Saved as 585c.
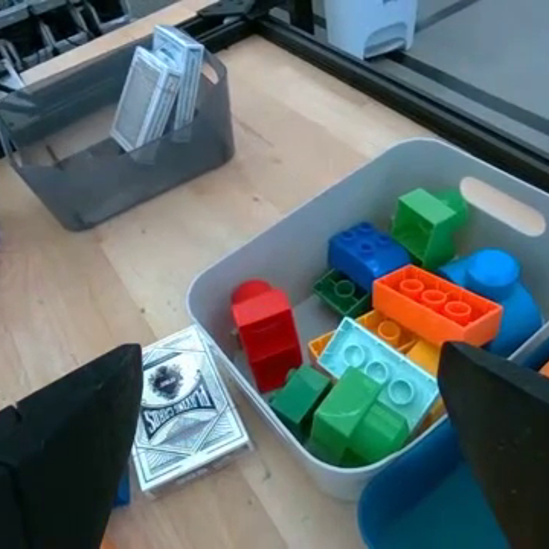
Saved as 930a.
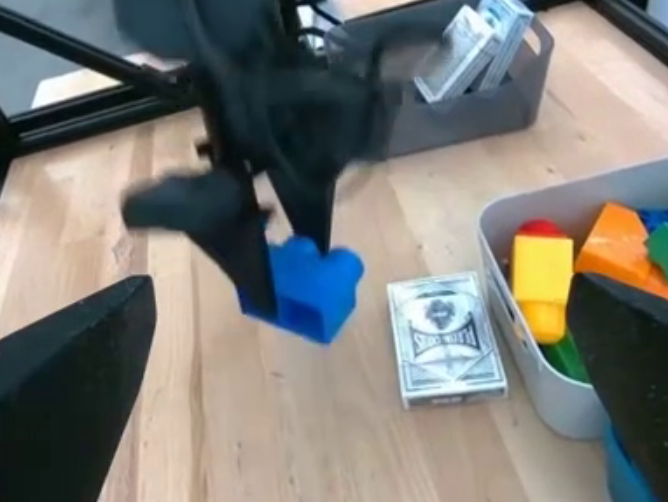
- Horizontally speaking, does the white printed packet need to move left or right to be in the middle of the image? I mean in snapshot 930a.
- left
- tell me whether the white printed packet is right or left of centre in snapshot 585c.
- left
